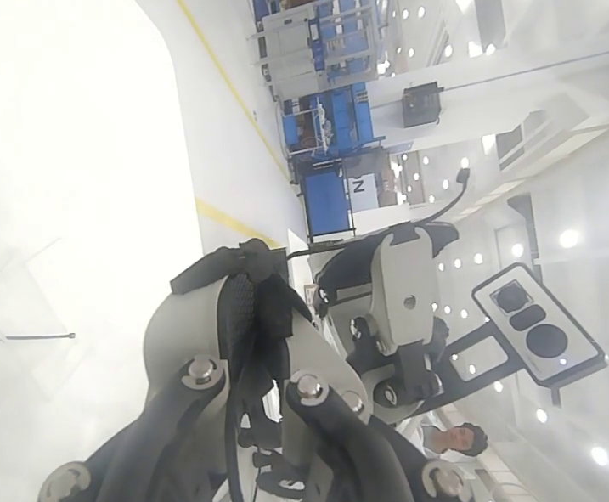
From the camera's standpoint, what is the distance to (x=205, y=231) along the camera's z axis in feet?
8.33

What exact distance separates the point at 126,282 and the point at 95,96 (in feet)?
0.72

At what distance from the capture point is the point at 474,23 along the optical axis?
5.78m

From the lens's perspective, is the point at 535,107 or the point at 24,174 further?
the point at 535,107

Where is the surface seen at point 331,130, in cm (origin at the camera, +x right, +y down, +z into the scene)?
(36.0, -180.0, 613.8)

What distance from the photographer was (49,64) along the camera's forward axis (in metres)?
0.37

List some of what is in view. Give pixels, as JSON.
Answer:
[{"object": "black strap", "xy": [233, 438]}]

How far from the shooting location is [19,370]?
268 millimetres

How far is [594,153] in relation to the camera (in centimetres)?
515.2

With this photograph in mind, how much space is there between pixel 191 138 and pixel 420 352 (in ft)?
8.69

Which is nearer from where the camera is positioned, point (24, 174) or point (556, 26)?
point (24, 174)

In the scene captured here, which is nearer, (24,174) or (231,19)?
(24,174)

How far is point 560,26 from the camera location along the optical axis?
5.01 metres

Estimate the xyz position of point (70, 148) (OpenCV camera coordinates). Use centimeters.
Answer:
(-24.3, -10.3, 37.9)

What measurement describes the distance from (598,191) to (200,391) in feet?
19.96

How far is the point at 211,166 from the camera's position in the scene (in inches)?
112.81

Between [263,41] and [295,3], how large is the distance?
24.11 inches

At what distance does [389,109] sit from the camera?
592.0cm
